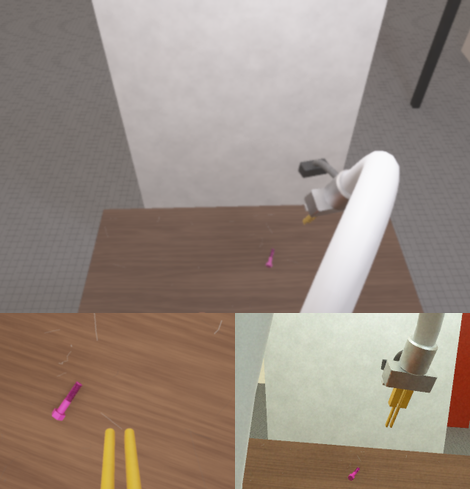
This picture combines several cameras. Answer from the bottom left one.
how far is it the bolt seen at column 66, row 403 to the point at column 63, row 442
Give it in millimeters. Answer: 49
Say how much deeper the point at column 34, row 403 sits than the point at column 225, row 353. Give it in millimeters. Answer: 33
Could you work out the distance between the point at column 220, row 366 and the point at column 141, row 387, in millimeters? Answer: 83
Let me know the depth of the point at column 30, row 421. Give it in millimeters. Answer: 254
How far back from the lens is the bolt seen at column 66, row 403, in millimeters? Answer: 236
How far do you reckon the point at column 225, row 353 is from the point at column 76, row 343, in millimeters? Answer: 157
Check: the point at column 76, row 343 nearer than 300 mm to camera? Answer: yes
In three-dimensional space, how far apart are the point at column 34, row 403 and the point at column 30, row 421, in millimeters? Answer: 21
